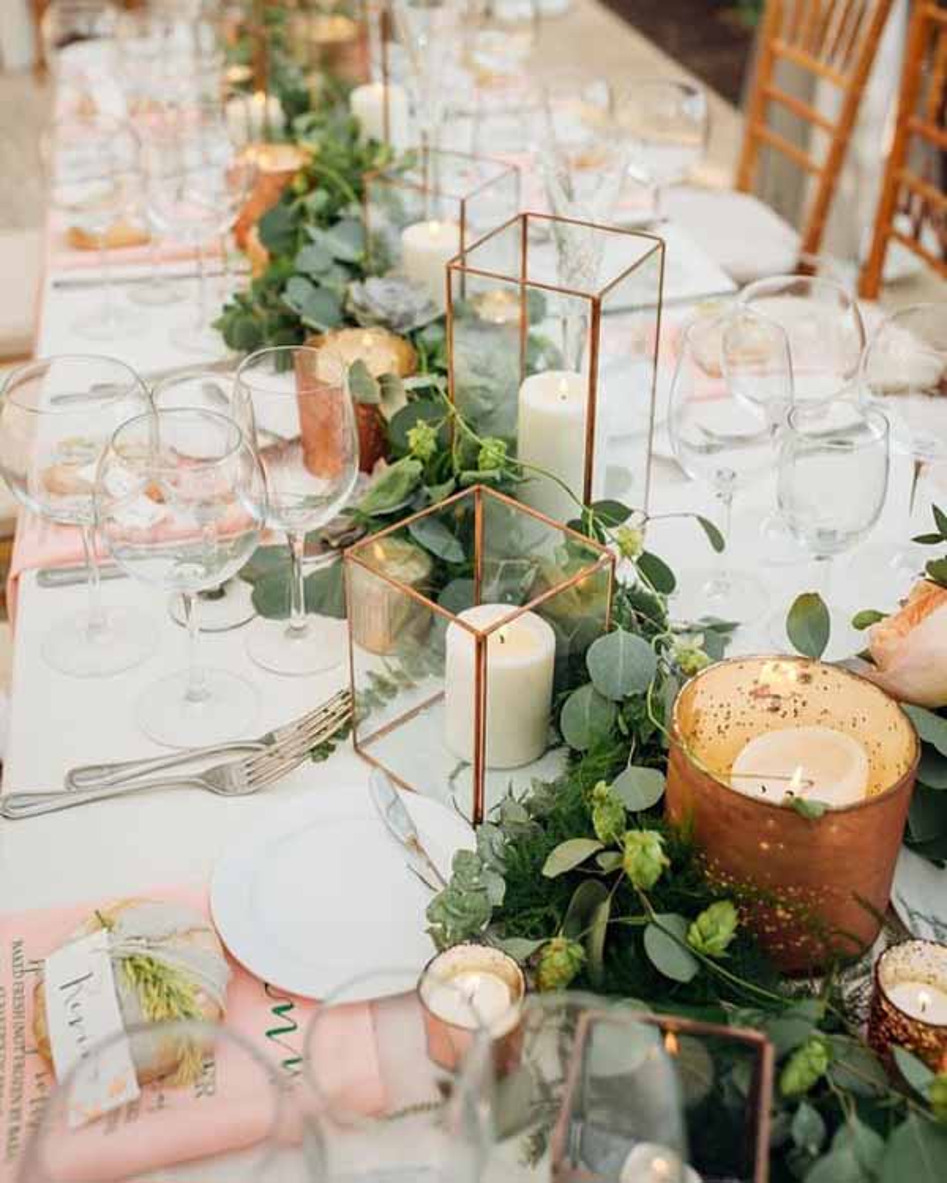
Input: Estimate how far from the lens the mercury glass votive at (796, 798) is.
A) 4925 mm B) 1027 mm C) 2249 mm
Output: B
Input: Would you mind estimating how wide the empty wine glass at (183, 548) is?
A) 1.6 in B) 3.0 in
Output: B
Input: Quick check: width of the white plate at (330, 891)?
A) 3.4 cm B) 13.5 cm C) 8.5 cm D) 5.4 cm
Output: B
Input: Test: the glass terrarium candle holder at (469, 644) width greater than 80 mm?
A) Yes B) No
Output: A
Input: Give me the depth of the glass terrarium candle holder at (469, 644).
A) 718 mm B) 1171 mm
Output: B
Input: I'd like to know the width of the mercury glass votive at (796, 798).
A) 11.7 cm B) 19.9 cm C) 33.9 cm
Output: A
